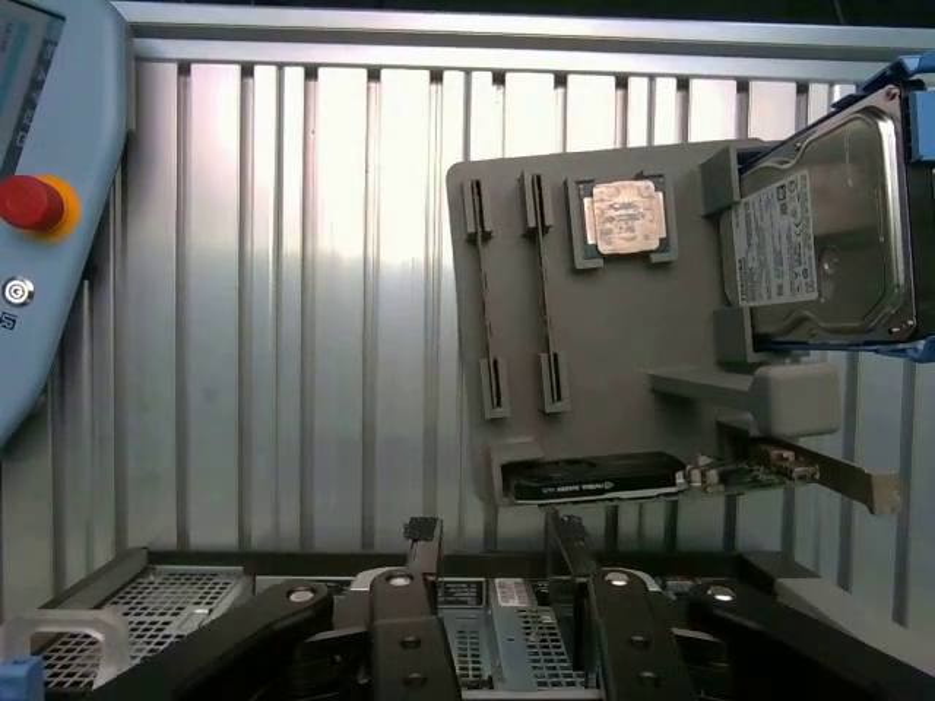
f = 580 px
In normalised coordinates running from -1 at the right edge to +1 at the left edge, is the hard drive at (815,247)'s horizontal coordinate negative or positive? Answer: negative
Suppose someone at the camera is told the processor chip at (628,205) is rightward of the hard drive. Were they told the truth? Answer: no
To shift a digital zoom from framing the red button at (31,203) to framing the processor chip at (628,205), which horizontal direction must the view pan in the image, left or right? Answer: right
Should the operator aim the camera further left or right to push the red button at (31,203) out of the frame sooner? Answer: right
